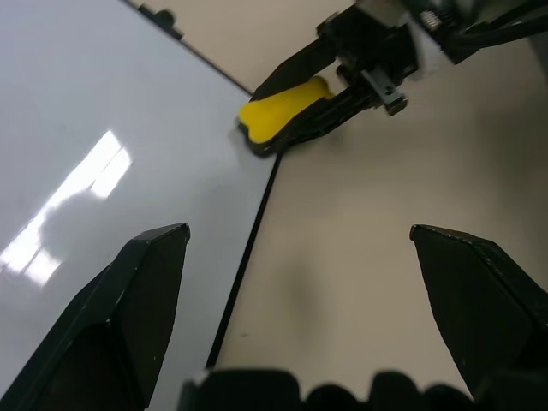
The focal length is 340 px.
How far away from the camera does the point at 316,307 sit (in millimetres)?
185

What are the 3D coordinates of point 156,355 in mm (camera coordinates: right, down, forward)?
(-26, 33, 74)

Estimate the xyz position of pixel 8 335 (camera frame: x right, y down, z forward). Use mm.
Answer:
(-99, 48, 124)

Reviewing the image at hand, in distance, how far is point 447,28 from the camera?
0.177 m

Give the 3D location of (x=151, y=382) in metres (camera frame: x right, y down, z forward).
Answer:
(-0.026, 0.038, 0.071)

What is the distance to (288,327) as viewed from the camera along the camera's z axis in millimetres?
178

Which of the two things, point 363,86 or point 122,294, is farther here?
point 363,86

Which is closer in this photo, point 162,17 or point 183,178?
point 183,178

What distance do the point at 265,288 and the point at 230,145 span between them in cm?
9.8

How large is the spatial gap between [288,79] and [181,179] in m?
0.102

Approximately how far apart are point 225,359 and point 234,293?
0.108ft

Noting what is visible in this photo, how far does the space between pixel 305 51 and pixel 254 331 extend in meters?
0.179

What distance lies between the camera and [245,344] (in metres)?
0.169

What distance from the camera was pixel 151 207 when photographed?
0.579ft

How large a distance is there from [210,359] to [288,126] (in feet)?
0.464

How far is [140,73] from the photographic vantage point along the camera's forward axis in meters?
0.211

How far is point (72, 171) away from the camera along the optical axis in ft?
0.531

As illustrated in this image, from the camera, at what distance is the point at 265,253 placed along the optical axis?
0.200m

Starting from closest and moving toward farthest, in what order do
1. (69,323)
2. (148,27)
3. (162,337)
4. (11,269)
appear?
(69,323) < (162,337) < (11,269) < (148,27)

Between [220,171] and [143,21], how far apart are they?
0.404 feet

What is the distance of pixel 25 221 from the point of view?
0.466 feet

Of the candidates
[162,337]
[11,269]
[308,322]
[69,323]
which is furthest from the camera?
[308,322]

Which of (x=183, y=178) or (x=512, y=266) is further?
(x=183, y=178)
